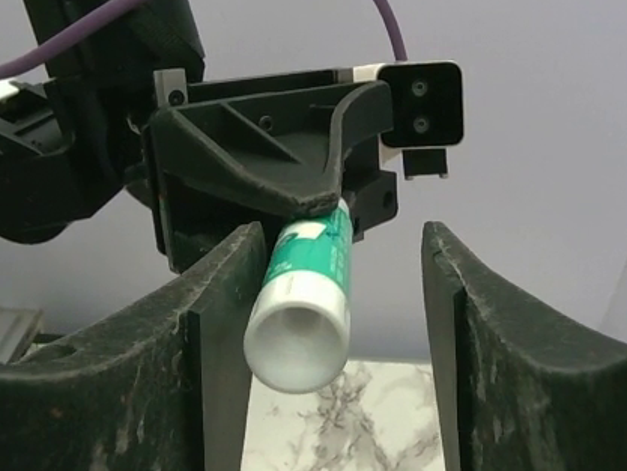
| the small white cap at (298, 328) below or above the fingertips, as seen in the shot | below |
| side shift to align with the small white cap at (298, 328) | left by 0.7 centimeters |
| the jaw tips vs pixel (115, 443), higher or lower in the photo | higher |
